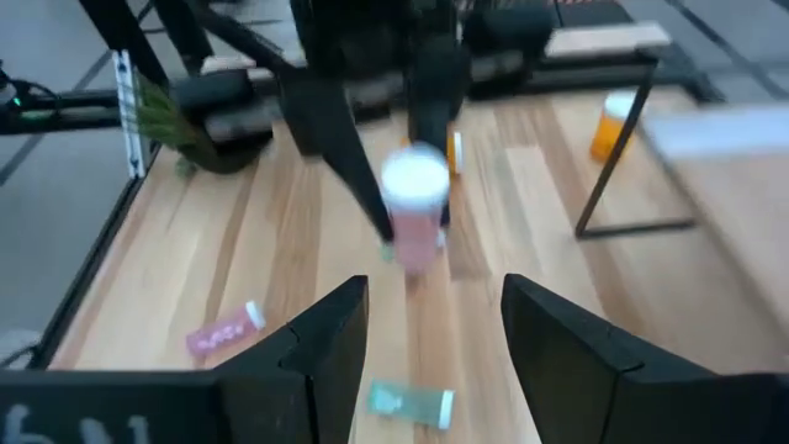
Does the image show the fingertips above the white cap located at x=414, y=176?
no
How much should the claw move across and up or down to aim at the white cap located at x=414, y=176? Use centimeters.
left 0.5, up 2.0
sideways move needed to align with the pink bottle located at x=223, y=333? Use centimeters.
left 16.5
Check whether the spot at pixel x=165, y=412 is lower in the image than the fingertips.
yes
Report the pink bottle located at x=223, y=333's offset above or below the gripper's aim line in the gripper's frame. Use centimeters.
down 15.6
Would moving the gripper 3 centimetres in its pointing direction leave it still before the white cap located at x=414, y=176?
yes
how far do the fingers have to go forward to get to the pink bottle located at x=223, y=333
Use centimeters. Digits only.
19.6
